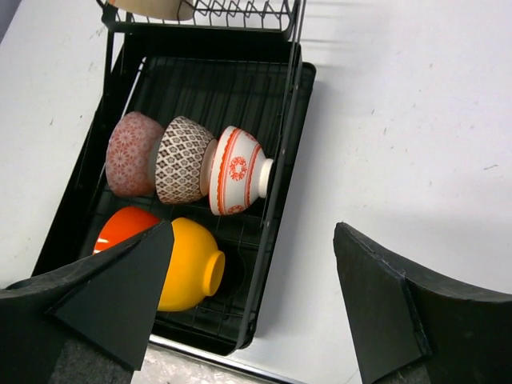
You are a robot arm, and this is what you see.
How far does the hand need to go straight ahead to be even with the red-on-white bowl at column 241, row 168?
(a) 8.0 centimetres
(b) 4.0 centimetres
(c) 16.2 centimetres
(d) 2.0 centimetres
Answer:
(c) 16.2 centimetres
Which direction, left or right, aligns the end effector with the red-on-white bowl at column 241, row 168?
(a) right
(b) left
Answer:
(b) left
